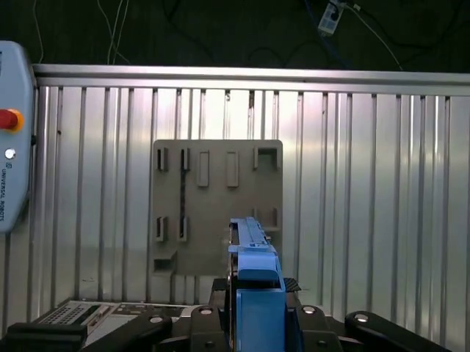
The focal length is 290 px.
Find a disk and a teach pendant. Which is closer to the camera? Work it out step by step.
Disk: pixel (253, 265), depth ≈ 12.8 cm
Teach pendant: pixel (11, 140), depth ≈ 44.2 cm
Compare the depths: 12.8 < 44.2
Closer to the camera: disk
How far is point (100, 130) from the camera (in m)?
0.48
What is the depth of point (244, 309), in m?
0.12
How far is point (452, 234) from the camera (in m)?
0.47
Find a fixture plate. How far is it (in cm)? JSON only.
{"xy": [217, 206], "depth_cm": 46.6}
